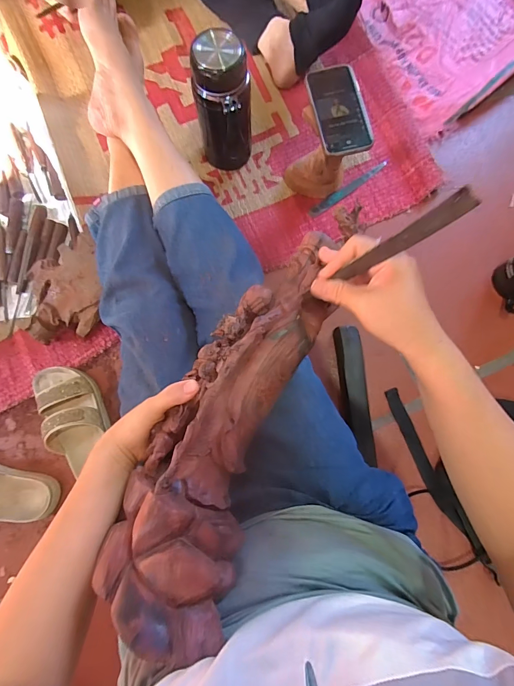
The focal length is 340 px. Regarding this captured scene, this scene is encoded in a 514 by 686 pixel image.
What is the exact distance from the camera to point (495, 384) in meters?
0.64

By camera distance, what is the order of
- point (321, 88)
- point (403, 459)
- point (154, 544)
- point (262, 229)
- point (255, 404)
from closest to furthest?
point (154, 544), point (255, 404), point (321, 88), point (403, 459), point (262, 229)

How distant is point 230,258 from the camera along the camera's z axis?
45.9 cm

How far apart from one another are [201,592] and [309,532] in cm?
12.4

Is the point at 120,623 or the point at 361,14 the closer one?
the point at 120,623

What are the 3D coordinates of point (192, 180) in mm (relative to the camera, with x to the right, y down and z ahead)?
(-97, -243, 513)

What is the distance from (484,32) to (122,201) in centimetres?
88.6

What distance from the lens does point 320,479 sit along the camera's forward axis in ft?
1.29

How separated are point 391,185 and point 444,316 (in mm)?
284

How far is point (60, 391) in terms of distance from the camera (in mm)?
585

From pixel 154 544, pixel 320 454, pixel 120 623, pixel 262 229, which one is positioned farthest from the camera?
pixel 262 229

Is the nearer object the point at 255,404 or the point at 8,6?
the point at 255,404

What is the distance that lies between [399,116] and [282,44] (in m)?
0.28

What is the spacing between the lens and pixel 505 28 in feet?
2.50

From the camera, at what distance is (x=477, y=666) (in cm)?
19.8

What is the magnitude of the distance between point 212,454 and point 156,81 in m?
0.80

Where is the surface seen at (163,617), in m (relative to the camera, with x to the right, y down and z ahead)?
(-0.069, 0.204, 0.255)

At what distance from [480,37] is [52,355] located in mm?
1120

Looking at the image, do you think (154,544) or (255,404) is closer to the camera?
(154,544)

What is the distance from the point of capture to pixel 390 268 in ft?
0.97

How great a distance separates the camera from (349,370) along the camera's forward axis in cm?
61.1

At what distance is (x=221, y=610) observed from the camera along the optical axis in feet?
0.96

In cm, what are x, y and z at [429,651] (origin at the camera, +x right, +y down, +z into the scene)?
(10.4, 18.6, 20.7)
